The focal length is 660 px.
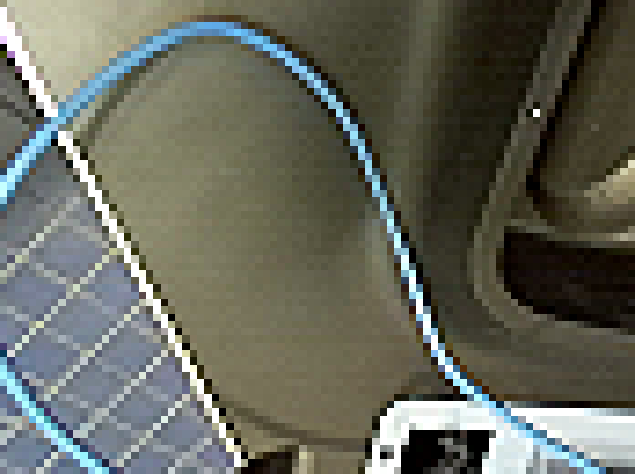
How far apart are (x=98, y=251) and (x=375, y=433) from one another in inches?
15.09

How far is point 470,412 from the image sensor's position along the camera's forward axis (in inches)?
10.85

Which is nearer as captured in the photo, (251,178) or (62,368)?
(251,178)

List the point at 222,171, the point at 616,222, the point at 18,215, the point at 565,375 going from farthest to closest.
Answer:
the point at 18,215 > the point at 565,375 > the point at 222,171 > the point at 616,222

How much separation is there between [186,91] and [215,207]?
41mm

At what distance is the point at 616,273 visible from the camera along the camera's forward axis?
0.917 feet

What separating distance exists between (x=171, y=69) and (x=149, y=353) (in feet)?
1.555

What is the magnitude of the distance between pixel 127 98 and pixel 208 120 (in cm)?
2.5

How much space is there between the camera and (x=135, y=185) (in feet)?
0.729

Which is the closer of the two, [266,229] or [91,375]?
[266,229]

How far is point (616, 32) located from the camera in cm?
18.0

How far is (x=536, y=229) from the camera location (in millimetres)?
278

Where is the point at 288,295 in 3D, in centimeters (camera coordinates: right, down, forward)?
(-1.0, 2.1, 24.5)

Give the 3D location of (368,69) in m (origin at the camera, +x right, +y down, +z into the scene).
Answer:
(0.017, -0.057, 0.217)

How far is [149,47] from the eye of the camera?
18.1 cm

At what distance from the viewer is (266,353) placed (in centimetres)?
25.4

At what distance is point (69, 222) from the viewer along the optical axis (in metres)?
0.572
